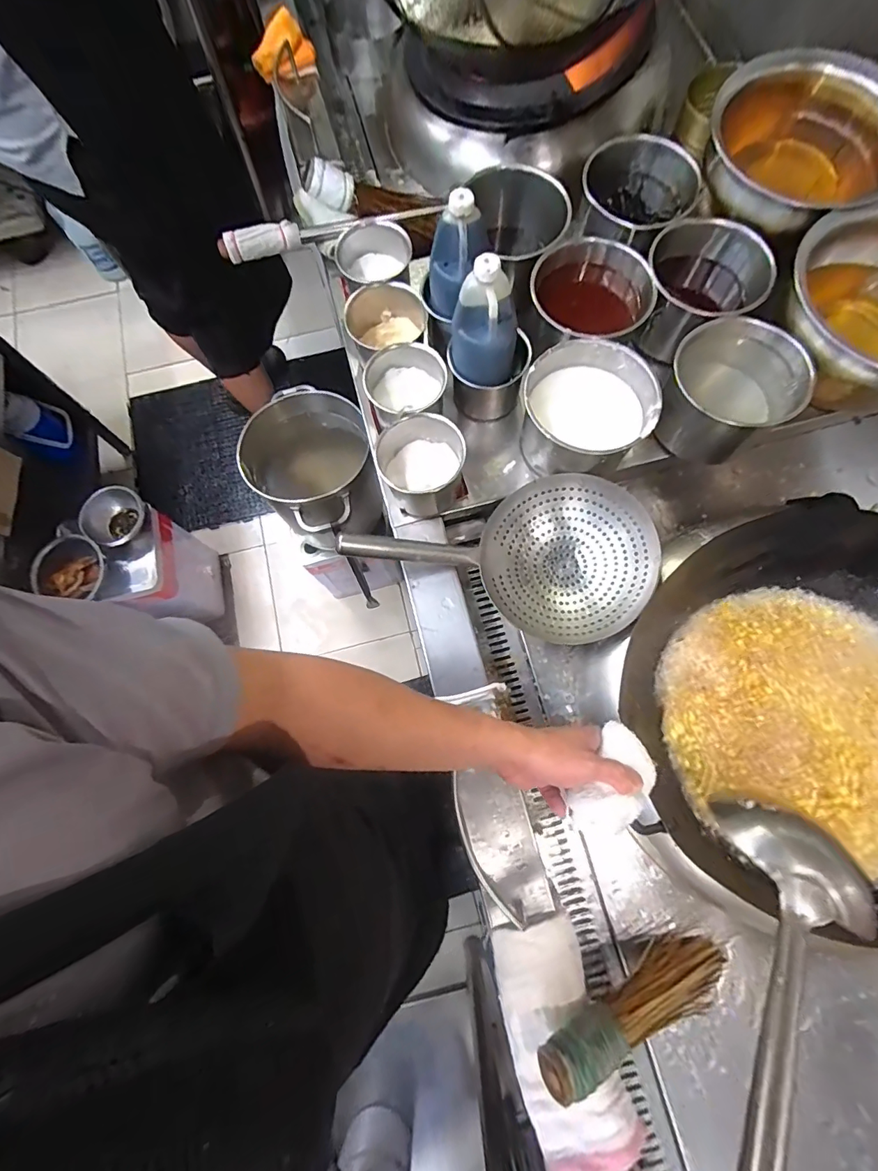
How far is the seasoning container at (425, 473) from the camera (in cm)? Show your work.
Edges: (422, 413), (422, 519)
Actual size ≈ 15.5 cm
Size in pixels = 519 - 413 = 106 px
Focal length ≈ 460 px
Depth = focal length · actual size / size in pixels = 460 · 15.5 / 106 = 67.3 cm
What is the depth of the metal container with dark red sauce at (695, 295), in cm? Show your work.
Edges: (669, 226), (669, 365)
Actual size ≈ 20.8 cm
Size in pixels = 365 - 226 = 139 px
Depth = focal length · actual size / size in pixels = 460 · 20.8 / 139 = 68.8 cm
